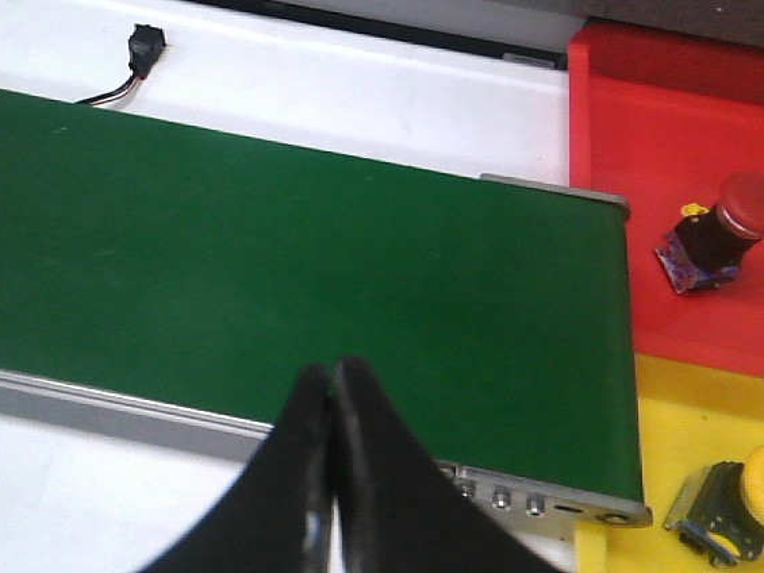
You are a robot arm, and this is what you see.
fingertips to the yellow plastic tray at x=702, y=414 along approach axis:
20.6 cm.
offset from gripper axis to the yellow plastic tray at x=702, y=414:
19.6 cm right and 14.6 cm down.
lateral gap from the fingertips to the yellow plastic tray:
19.6 cm right.
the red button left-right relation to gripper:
Right.
